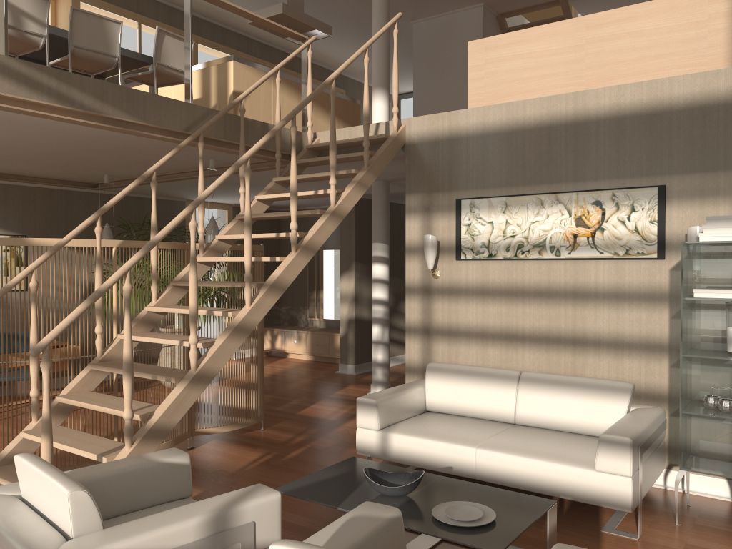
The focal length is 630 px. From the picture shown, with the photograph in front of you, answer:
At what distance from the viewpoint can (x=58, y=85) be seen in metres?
3.99

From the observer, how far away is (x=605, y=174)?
4.39 metres

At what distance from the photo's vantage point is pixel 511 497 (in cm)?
319

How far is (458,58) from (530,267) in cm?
530

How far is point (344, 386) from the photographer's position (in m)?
7.65

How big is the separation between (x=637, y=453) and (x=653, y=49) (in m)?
2.76

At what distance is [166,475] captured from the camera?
291 cm

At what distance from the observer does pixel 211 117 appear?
4.99 m

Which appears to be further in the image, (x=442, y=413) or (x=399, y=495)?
(x=442, y=413)

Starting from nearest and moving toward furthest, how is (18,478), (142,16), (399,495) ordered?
(18,478)
(399,495)
(142,16)

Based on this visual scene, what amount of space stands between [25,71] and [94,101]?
0.46 metres

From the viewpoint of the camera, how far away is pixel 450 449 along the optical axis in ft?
12.7

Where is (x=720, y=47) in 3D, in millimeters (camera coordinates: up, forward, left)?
(1486, 4151, -2324)

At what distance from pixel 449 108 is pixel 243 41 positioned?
347 cm

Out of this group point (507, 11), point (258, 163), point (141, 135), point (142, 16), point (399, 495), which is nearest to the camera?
point (399, 495)

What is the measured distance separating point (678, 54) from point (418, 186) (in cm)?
208

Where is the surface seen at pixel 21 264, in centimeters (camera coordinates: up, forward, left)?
(12, 720, 391)

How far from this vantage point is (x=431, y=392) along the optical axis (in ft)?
15.3

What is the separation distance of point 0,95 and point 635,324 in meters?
4.25

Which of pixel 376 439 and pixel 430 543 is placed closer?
pixel 430 543

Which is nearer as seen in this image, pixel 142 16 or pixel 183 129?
pixel 183 129

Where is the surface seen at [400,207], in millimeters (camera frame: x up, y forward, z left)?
(990, 9387, -513)

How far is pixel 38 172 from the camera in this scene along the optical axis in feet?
22.7
